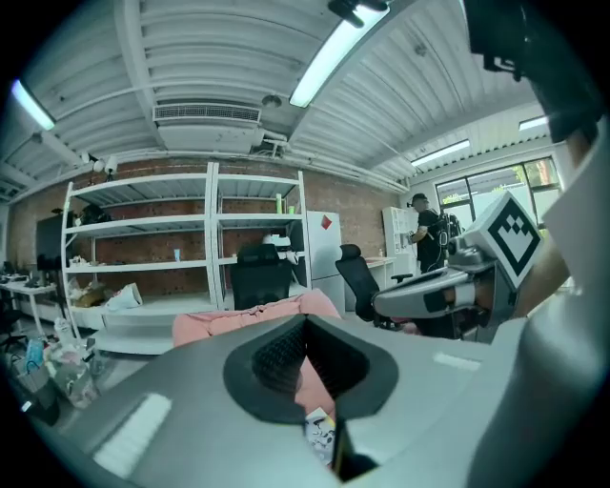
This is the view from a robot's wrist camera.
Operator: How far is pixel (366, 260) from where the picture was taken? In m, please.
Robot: 2.70
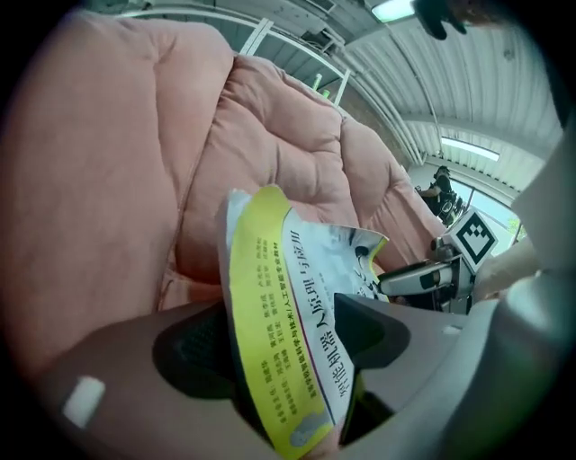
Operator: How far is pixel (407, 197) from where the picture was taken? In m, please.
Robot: 0.27
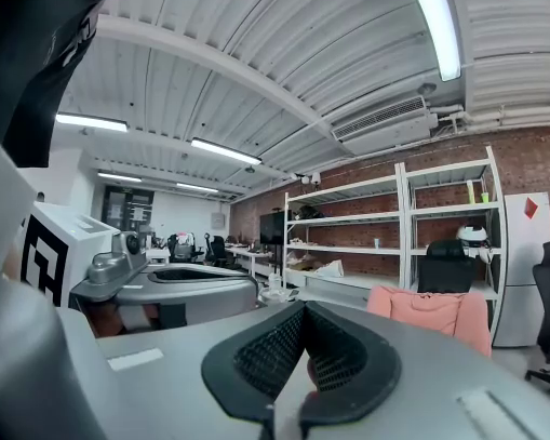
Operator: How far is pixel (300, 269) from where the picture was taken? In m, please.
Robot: 2.71
